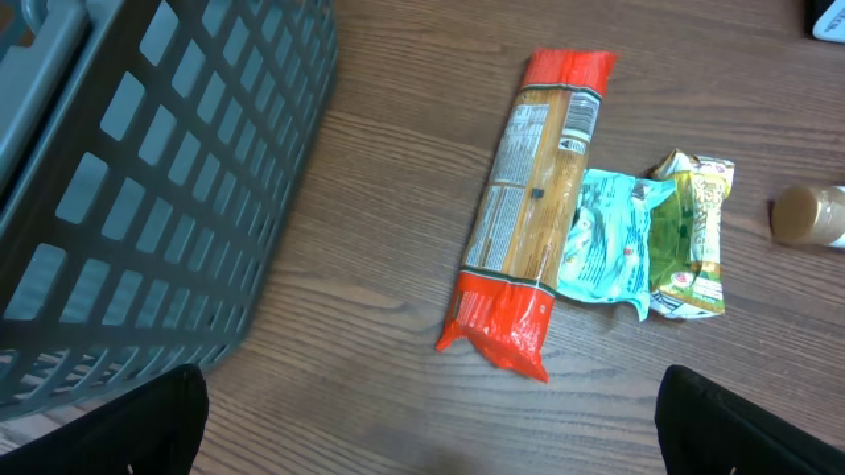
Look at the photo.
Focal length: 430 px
Cutting the print down the middle and keeping only the right piece, would you still have most of the green packet at pixel x=684, y=276? yes
Which side of the long orange-red package, right or left in the image, would need padding to protect it from a sideways knock against the green packet at pixel x=684, y=276? right
Moving the teal packet at pixel x=602, y=275 which way, left or right, would make it more off-centre in the picture? right
